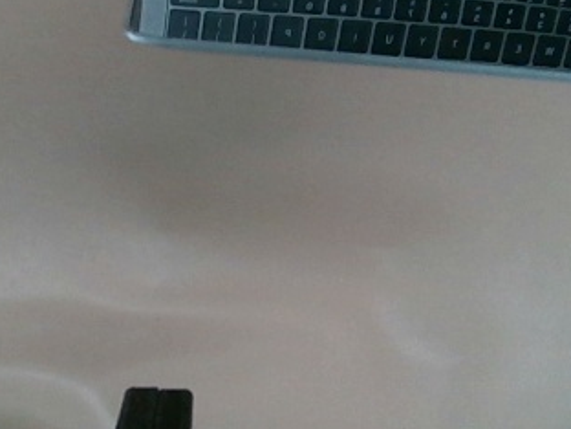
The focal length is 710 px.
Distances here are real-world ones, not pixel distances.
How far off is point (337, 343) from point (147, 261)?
0.172 m

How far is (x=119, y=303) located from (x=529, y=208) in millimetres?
298

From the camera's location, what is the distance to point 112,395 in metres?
0.584

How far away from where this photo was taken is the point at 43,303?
0.511 m

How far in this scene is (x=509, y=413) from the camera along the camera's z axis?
662 millimetres

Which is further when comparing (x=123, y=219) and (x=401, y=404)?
(x=401, y=404)

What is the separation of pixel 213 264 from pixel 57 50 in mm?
192

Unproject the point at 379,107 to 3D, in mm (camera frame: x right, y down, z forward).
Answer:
(57, -67, 444)

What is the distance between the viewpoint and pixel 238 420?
62.4cm

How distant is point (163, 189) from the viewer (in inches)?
18.16

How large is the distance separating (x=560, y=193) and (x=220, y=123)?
0.241 metres

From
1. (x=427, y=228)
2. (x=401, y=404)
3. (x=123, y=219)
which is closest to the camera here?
(x=123, y=219)

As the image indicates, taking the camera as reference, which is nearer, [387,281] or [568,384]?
[387,281]

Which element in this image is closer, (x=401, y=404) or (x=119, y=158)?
(x=119, y=158)

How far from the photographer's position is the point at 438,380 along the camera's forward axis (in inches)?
24.42

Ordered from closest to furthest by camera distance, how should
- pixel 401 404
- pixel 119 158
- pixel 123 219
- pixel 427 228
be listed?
pixel 119 158, pixel 123 219, pixel 427 228, pixel 401 404

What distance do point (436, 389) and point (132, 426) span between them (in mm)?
522

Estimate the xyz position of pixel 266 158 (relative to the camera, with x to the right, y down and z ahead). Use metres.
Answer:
(-0.013, -0.036, 0.456)

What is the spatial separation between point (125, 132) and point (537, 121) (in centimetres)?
26.0

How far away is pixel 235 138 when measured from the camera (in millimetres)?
443

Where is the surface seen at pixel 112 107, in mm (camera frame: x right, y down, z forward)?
(-105, -65, 417)

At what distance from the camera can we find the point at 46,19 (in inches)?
14.83

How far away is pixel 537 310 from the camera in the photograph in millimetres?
581
